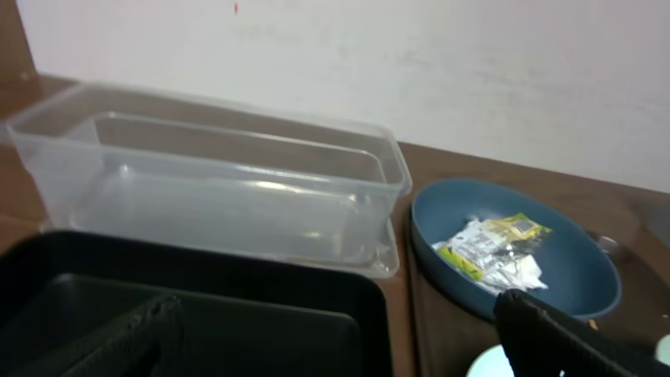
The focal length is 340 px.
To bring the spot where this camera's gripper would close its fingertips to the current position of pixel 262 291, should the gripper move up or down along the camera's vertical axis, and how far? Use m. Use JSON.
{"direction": "down", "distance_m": 0.051}

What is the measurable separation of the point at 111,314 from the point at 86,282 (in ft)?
0.14

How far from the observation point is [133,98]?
13.85 inches

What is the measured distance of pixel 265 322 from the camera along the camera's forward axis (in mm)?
273

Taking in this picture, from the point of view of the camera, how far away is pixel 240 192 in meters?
0.28

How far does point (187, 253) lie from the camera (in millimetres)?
268

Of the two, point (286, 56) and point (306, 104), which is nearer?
point (286, 56)

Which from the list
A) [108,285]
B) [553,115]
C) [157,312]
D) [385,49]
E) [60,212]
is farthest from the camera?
[553,115]

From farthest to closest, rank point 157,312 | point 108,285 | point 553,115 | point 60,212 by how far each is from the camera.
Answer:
point 553,115 → point 60,212 → point 108,285 → point 157,312

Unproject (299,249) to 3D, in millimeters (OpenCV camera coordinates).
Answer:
(-36, 58, 327)

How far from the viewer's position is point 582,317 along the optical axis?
0.27 meters

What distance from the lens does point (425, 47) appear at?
1.734 feet

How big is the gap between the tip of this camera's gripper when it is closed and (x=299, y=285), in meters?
0.19

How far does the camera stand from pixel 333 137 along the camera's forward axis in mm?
387

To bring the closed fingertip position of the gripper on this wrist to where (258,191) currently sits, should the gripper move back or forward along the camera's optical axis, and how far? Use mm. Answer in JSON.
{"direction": "forward", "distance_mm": 187}

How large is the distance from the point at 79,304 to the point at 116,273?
0.104 feet

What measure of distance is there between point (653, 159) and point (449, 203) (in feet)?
1.56

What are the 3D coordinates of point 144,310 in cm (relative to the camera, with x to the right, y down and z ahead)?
(-4.5, 2.8, 7.8)

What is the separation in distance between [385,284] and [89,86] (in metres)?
0.35

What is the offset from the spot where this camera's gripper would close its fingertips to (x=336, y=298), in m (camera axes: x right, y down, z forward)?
(0.000, 0.058, 0.191)

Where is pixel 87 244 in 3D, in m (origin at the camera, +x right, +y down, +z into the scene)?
(-0.198, 0.044, 0.267)

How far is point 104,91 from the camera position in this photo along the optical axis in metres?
0.34

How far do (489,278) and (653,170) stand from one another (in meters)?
0.54

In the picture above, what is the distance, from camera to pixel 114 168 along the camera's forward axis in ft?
0.88

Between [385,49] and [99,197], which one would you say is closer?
[99,197]

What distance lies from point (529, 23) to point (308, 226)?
1.507 ft

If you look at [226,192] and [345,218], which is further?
[345,218]
